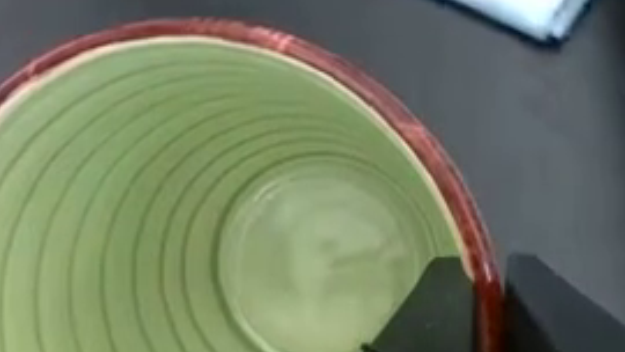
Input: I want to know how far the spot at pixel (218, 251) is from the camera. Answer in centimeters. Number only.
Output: 15.9
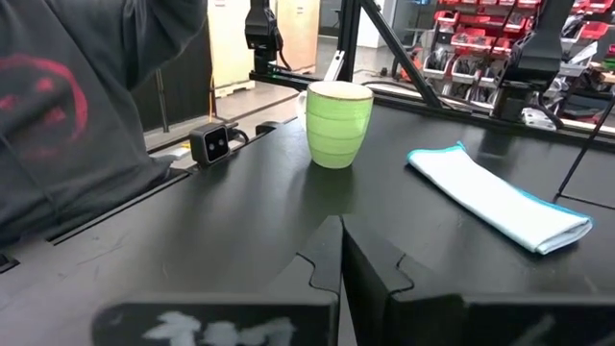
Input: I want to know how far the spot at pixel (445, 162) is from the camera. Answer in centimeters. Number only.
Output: 44.2
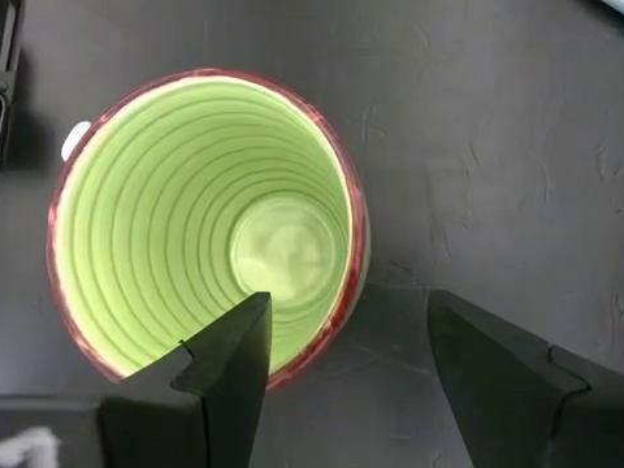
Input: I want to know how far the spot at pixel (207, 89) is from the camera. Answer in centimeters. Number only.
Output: 11.9
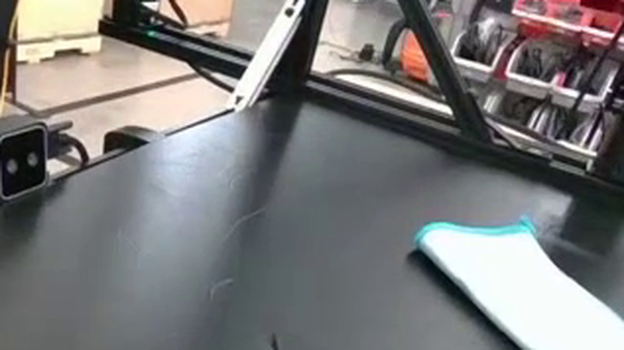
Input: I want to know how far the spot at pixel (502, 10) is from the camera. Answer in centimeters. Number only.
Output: 238.5
